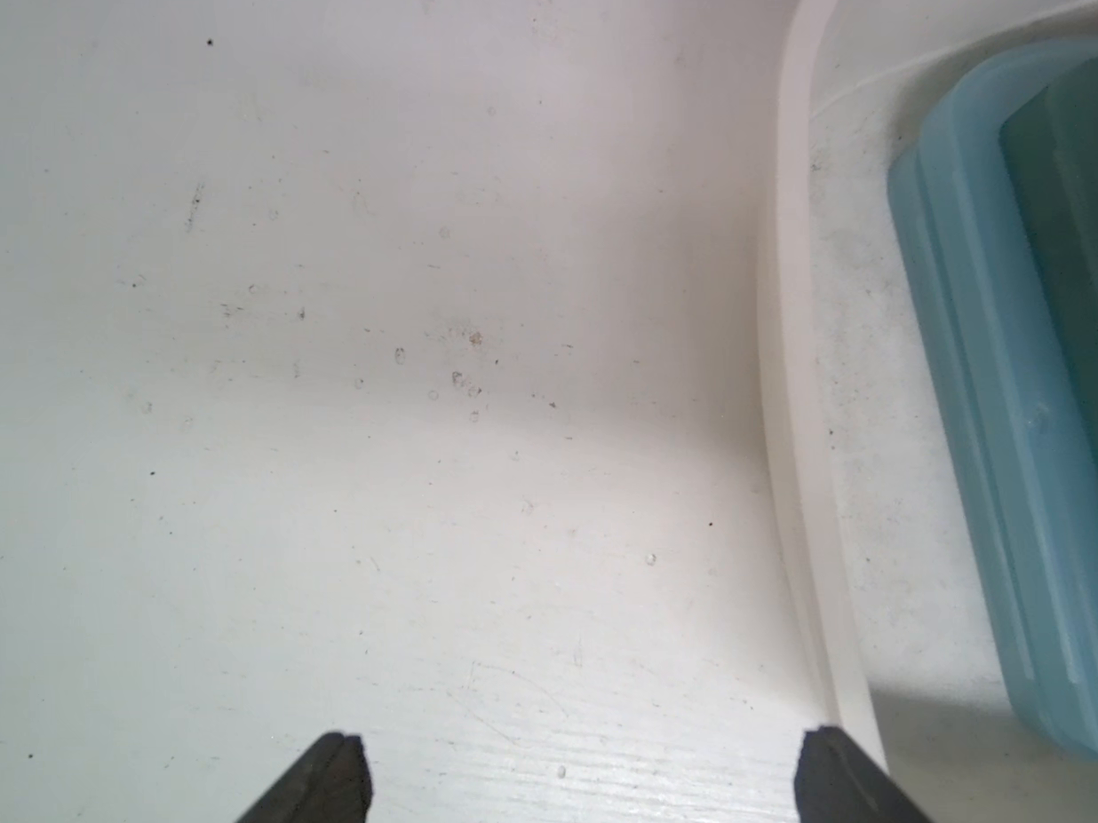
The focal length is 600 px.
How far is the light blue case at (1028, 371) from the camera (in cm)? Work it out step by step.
Real size ≈ 21.3 cm
Edges: (1002, 52), (1059, 744)
Size in pixels = √((1059 − 1002)² + (744 − 52)²) = 694 px
Depth = focal length × real size ÷ size in pixels = 600 × 21.3 ÷ 694 = 18.4 cm
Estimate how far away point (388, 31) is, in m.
0.22
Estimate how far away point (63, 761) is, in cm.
20.2
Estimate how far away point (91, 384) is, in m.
0.21
